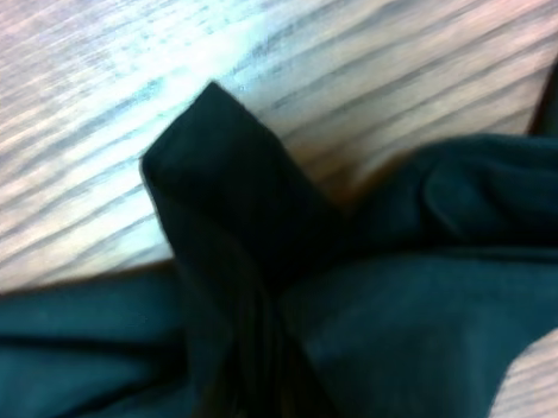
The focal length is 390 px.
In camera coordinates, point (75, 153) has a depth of 13 centimeters.
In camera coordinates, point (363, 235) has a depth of 14 centimeters.
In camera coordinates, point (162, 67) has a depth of 13 centimeters.
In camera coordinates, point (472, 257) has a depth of 14 centimeters.
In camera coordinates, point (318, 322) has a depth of 15 centimeters.
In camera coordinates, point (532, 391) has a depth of 16 centimeters.
